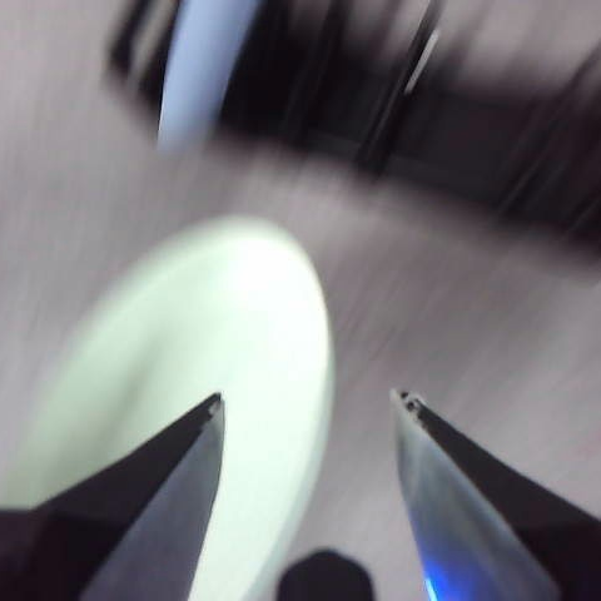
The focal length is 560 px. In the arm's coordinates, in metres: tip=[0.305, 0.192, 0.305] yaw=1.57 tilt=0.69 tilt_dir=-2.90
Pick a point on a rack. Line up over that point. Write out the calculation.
Rack: pixel (508, 139)
Where the gripper would land: (391, 449)
Offset right in the image: about 0.096 m
Offset up in the image: about 0.228 m
Image right, in the arm's axes = (cos(yaw), sin(yaw)) = (cos(1.57), sin(1.57)) = (0.001, 1.000)
Image up, in the arm's axes = (-sin(yaw), cos(yaw)) = (-1.000, 0.001)
Move = offset right * image right + offset up * image up = 0.096 * (0.001, 1.000) + 0.228 * (-1.000, 0.001) = (-0.228, 0.096) m
New position = tip + move = (0.305, 0.192) + (-0.228, 0.096) = (0.077, 0.288) m
Distance to move = sqrt((-0.228)^2 + 0.096^2) = 0.247 m
Lined up already (within 0.02 m)? 0.247 >= 0.02, so no
